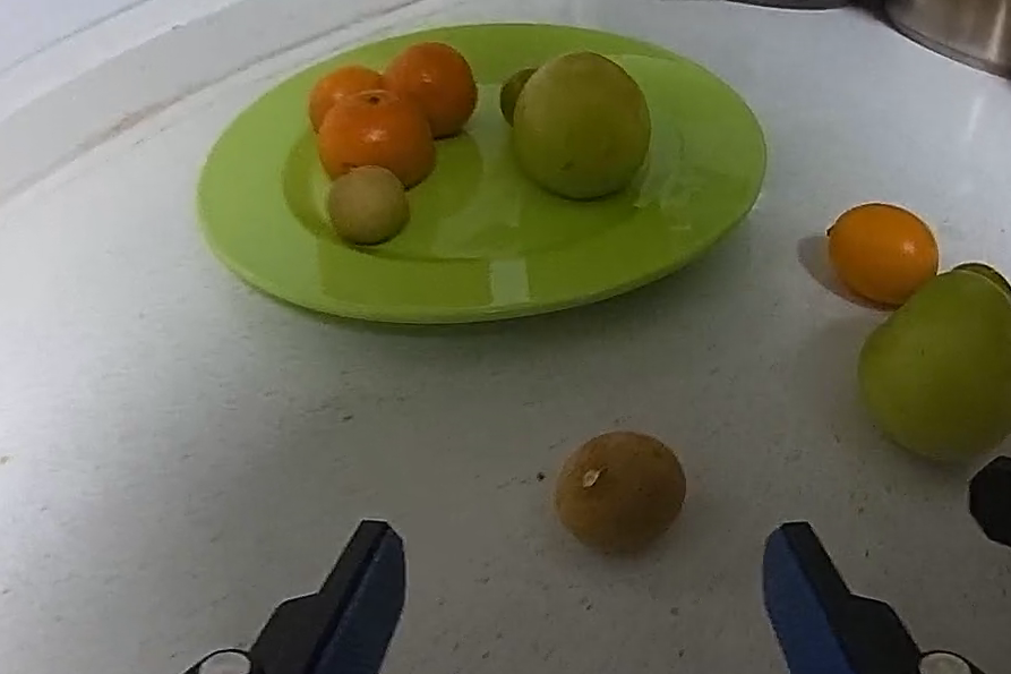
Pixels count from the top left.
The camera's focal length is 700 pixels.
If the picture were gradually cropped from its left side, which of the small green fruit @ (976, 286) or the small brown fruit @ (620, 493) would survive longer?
The small green fruit

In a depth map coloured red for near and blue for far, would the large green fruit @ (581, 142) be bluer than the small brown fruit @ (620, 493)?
Yes

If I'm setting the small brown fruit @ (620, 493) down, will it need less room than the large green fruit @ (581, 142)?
Yes

